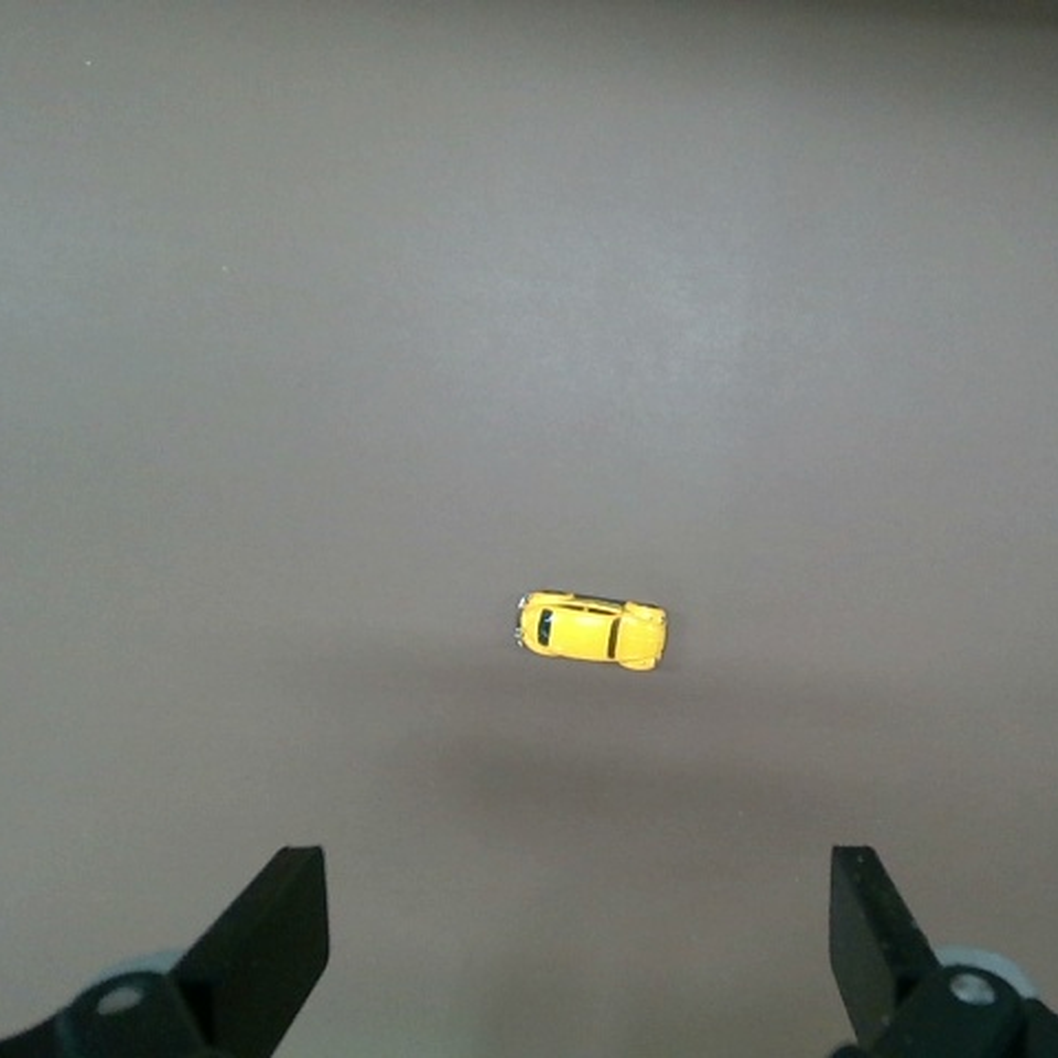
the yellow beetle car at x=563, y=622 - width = 0.044 m
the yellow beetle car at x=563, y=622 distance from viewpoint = 0.606 m
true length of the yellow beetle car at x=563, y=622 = 0.106 m
